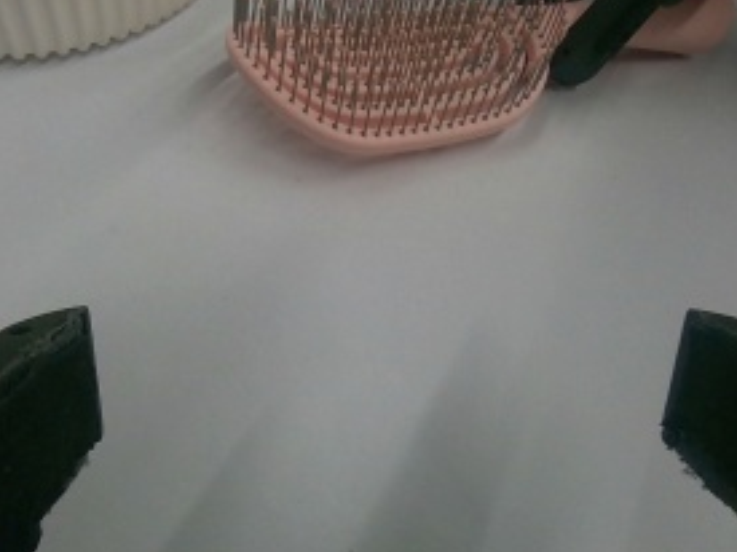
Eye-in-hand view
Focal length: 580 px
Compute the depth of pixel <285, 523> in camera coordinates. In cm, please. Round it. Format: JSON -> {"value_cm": 13}
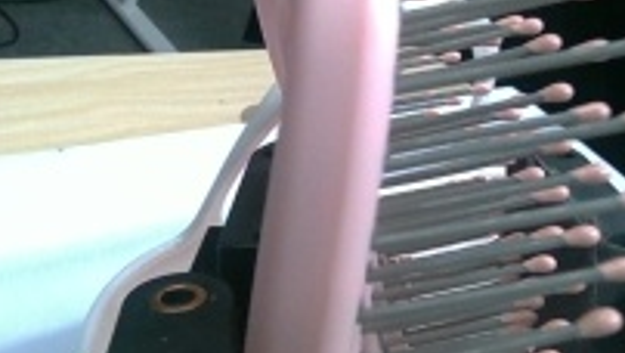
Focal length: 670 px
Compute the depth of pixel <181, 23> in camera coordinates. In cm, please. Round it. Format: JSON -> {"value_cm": 189}
